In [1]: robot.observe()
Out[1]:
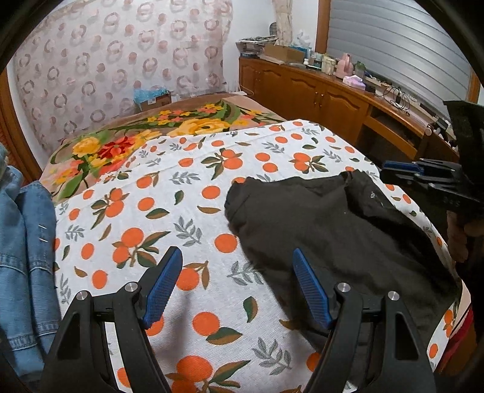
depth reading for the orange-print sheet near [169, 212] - 18.9 centimeters
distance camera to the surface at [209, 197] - 20.2 centimeters
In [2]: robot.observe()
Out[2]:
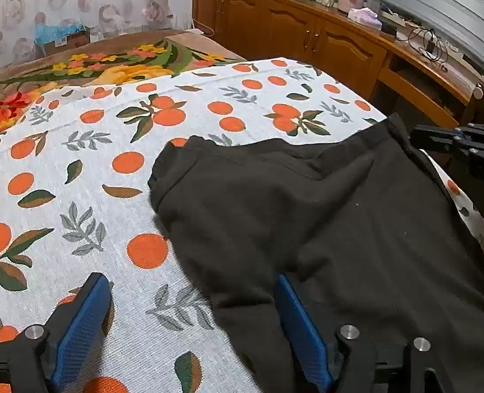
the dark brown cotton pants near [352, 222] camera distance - 15.1 centimeters
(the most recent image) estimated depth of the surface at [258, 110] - 22.5 centimeters
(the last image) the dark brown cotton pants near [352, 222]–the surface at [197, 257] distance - 9.2 centimeters
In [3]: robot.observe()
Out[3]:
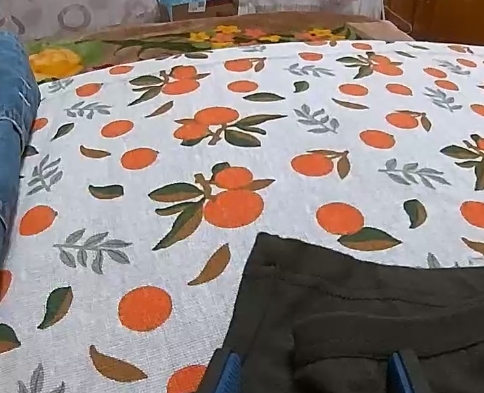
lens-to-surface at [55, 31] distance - 175.2 centimeters
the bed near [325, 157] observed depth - 21.8 centimeters
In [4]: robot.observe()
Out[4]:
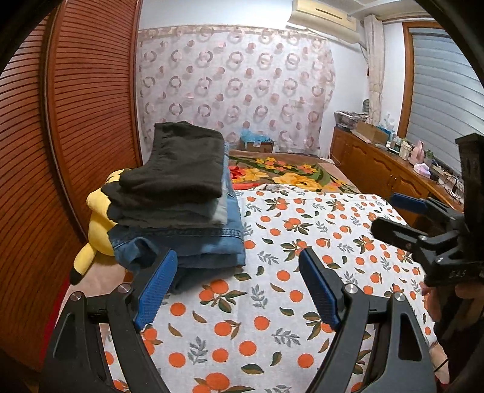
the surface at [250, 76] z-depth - 164.5 centimeters
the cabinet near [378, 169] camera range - 130.8 centimeters
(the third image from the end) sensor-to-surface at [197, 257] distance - 11.7 centimeters
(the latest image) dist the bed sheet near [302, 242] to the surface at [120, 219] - 30.1 centimeters
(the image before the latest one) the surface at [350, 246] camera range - 16.8 centimeters
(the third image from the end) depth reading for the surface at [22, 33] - 103.4 centimeters
